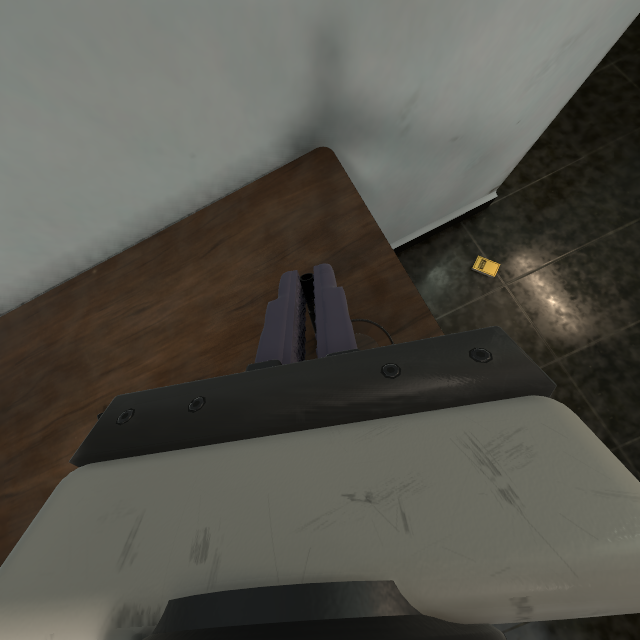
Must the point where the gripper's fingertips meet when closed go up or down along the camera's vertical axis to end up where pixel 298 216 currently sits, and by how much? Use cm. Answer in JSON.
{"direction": "up", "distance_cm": 15.1}

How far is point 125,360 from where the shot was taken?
414 mm

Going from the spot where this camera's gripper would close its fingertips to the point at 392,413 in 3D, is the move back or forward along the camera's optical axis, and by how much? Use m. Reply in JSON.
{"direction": "back", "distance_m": 0.099}

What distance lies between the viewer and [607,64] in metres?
1.182

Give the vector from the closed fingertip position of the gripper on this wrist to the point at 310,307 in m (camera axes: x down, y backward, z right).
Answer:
(0.015, -0.001, 0.001)

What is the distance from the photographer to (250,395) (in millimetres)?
63

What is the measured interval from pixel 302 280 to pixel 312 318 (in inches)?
1.07

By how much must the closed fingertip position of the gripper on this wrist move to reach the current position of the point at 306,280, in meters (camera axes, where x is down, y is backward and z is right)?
(0.001, 0.011, -0.001)

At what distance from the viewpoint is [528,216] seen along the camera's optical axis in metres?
1.105

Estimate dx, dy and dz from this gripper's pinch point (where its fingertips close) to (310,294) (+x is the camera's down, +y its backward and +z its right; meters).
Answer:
(0.008, 0.006, 0.001)

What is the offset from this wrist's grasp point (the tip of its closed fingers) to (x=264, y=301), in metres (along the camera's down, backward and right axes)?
(-0.007, -0.248, -0.083)

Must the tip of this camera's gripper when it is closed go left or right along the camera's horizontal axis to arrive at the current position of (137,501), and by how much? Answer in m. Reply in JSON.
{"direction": "left", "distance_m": 0.029}

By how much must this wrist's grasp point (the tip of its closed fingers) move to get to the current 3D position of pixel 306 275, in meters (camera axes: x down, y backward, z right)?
(-0.003, 0.005, -0.002)

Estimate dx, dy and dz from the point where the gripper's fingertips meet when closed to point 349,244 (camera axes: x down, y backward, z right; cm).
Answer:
(-9.8, -24.5, 5.4)

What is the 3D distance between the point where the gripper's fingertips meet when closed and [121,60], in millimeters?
340

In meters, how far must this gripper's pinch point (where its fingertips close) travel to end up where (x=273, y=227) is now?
0.310

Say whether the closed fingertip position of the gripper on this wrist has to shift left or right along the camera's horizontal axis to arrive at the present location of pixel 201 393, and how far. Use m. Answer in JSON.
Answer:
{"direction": "left", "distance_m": 0.026}

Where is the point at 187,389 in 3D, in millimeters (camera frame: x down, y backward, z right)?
(20, -70, -37)
